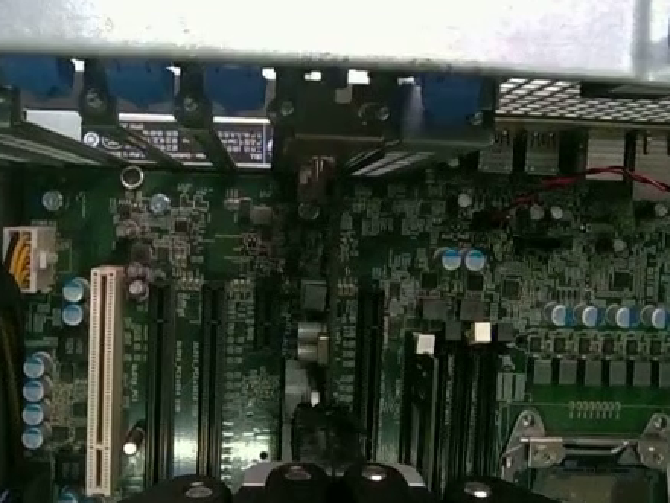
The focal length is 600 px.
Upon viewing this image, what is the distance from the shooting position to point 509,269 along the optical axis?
24.7 centimetres

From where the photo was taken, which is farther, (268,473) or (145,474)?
(145,474)

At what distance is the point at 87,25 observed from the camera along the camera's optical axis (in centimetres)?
8.1

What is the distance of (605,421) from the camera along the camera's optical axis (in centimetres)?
25.4

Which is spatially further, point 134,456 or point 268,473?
point 134,456

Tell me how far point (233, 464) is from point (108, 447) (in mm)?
49

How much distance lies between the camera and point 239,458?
23.7cm

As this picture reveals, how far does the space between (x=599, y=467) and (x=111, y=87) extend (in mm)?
238

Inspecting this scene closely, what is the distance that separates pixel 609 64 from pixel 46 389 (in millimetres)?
217

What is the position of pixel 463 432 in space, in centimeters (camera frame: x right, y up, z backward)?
(5.1, -7.2, -24.5)

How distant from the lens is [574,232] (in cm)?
24.9

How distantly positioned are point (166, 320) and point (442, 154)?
0.431 feet

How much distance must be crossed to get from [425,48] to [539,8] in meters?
0.02

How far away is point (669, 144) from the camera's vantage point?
0.22 meters

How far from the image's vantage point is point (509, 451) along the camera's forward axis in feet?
0.82

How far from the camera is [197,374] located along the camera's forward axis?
234 mm

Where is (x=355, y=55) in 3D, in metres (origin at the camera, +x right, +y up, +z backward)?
(0.003, 0.028, -0.087)

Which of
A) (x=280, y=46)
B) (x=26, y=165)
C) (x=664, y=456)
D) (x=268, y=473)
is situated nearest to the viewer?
(x=280, y=46)

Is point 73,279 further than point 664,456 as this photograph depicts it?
No

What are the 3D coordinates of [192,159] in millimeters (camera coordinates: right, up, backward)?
(-52, 34, -216)

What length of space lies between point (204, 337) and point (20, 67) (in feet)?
0.47

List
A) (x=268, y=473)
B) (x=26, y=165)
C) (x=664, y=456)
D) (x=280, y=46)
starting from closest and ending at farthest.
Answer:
(x=280, y=46) < (x=268, y=473) < (x=26, y=165) < (x=664, y=456)

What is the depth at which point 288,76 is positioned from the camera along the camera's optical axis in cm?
12.5
